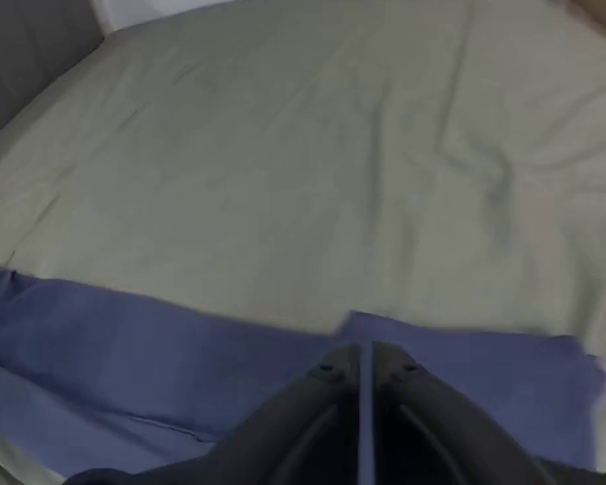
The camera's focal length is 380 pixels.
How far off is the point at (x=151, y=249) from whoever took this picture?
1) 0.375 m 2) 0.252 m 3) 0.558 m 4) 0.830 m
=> 1
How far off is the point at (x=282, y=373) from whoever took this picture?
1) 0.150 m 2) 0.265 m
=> 2
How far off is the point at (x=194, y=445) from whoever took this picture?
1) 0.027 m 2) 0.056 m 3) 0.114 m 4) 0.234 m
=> 4
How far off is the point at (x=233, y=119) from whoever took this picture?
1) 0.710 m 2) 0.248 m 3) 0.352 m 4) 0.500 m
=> 4
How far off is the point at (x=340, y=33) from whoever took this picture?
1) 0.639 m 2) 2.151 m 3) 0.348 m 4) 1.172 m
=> 1
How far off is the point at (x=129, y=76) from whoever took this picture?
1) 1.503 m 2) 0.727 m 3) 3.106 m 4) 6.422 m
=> 2
